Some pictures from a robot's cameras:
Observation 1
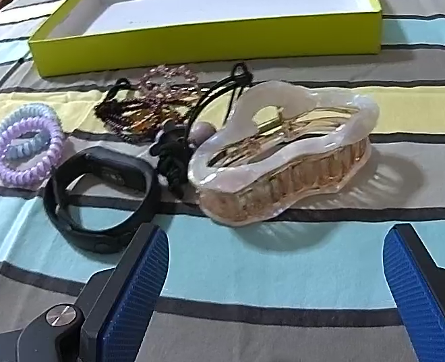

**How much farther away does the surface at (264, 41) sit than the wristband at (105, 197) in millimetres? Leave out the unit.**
58

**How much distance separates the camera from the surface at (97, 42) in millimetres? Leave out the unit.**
290

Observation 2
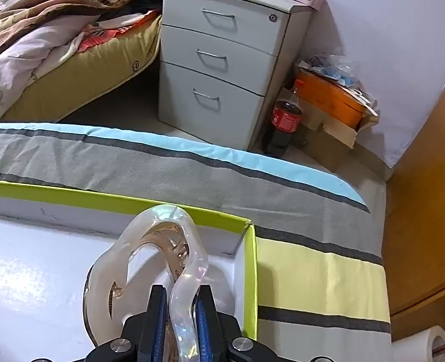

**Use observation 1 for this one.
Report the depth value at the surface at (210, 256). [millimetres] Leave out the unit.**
182

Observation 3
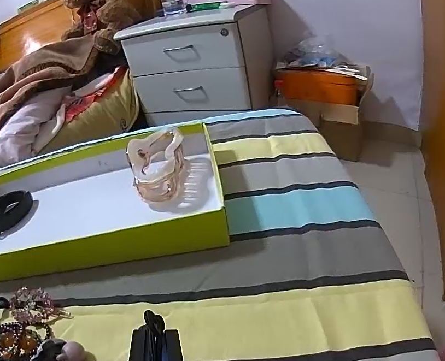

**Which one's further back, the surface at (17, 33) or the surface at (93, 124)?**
surface at (17, 33)

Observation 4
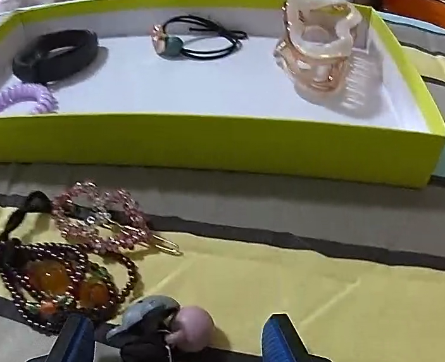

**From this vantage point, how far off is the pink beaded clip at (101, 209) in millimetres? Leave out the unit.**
149

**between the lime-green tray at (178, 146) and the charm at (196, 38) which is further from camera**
charm

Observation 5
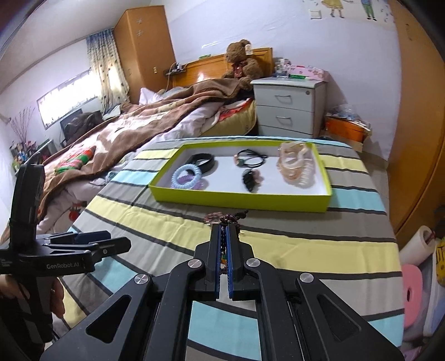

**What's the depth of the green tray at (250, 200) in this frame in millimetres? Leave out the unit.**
222

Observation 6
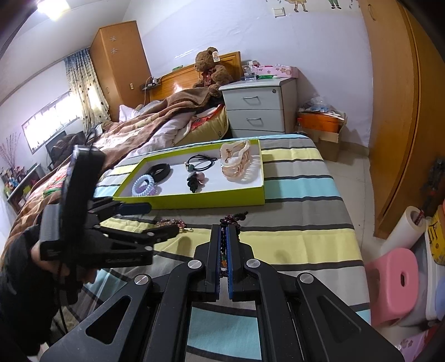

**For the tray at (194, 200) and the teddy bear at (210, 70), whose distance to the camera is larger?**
teddy bear

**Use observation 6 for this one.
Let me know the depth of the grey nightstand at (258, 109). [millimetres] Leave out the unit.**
926

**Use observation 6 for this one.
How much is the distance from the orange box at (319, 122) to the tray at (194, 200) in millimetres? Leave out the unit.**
1078

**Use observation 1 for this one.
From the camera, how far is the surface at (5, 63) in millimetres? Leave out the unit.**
359

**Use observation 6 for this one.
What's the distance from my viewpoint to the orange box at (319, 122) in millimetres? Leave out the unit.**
944

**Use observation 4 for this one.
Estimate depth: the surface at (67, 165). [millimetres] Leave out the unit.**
181

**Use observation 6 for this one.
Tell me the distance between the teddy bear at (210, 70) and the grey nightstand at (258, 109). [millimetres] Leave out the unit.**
539

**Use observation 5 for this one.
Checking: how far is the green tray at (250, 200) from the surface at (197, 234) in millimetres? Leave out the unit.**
84

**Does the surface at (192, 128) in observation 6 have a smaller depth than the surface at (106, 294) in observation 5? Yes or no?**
No.

